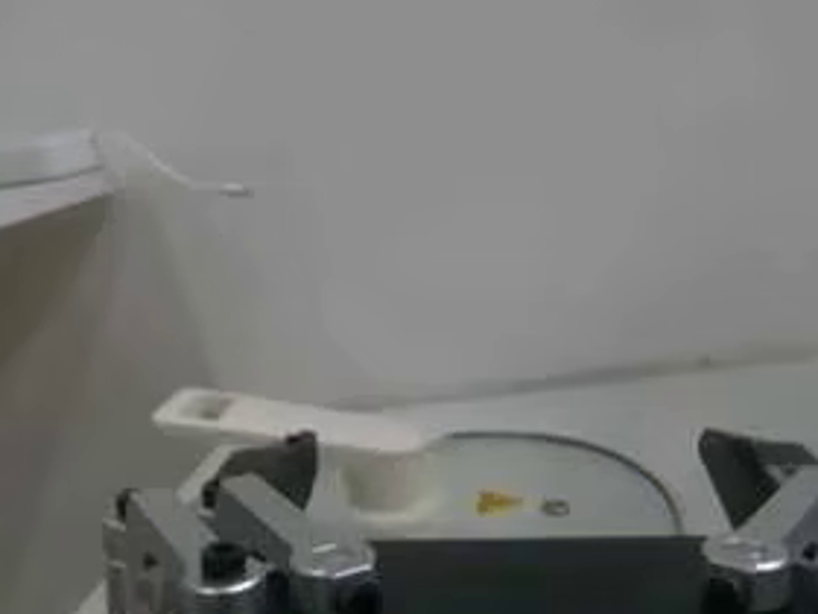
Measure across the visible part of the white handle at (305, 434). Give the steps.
Real span: about 13.7 cm
Edges: (194, 389), (429, 485)
Apparent span = sqrt((429 - 194)^2 + (485 - 389)^2) = 254 px
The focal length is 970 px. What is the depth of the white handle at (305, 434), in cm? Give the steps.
Depth = focal length * real span / apparent span = 970 * 13.7 / 254 = 52.3 cm
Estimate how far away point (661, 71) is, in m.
0.682
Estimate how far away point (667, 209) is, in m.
0.697
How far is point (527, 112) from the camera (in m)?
0.693
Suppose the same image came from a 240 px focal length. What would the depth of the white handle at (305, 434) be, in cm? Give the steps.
Depth = focal length * real span / apparent span = 240 * 13.7 / 254 = 12.9 cm
